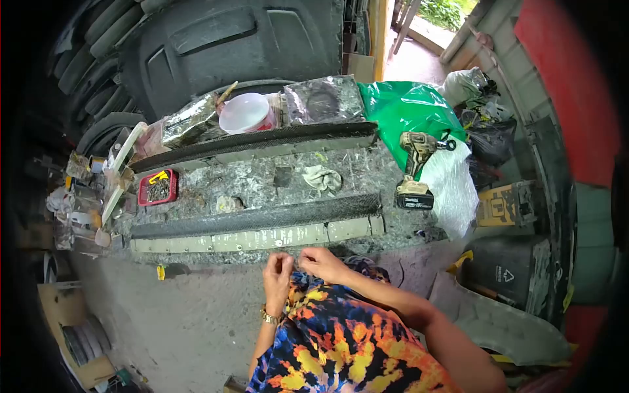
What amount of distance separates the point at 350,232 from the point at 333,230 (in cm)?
4.9

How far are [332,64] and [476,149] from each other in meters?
1.25

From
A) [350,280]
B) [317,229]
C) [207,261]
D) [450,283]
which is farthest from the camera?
[450,283]

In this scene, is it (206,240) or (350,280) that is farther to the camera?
(206,240)

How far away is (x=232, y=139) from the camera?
572 millimetres

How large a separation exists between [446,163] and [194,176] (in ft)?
3.07

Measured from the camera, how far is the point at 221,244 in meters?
0.56

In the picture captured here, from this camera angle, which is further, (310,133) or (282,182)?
(282,182)

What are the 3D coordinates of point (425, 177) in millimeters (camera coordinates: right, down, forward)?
(340, -75, 592)

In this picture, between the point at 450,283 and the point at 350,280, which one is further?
the point at 450,283

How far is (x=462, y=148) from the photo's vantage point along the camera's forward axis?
0.59 m

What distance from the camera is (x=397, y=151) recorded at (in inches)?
23.99

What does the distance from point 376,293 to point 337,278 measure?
87 mm

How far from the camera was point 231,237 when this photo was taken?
22.13 inches

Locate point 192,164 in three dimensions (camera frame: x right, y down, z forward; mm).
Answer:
(-486, -136, 635)

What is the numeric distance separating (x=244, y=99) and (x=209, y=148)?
0.671 feet

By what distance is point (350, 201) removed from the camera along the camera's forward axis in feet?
1.90

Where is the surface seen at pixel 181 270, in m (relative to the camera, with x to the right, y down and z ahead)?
(-0.757, 0.376, 0.845)

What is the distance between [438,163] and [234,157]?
2.282 feet

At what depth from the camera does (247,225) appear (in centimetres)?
58.6

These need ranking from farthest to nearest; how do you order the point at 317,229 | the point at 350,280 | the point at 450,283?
the point at 450,283 > the point at 317,229 > the point at 350,280

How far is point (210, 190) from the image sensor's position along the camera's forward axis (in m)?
0.66

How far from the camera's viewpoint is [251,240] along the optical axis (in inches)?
21.96
